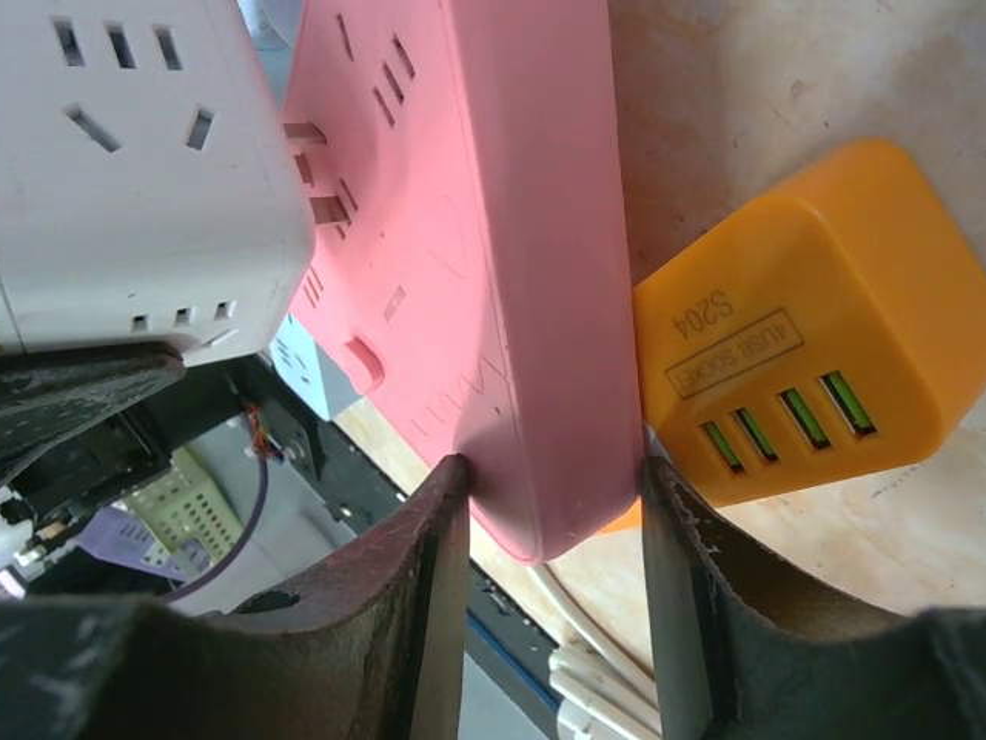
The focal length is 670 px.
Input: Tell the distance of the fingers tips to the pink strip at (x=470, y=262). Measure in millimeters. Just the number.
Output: 57
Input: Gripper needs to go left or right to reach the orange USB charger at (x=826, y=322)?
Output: right
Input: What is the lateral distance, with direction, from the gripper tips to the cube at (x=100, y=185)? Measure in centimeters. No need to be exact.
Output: left: 6
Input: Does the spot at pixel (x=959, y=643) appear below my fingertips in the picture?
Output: yes
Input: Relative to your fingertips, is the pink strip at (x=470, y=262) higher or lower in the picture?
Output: higher
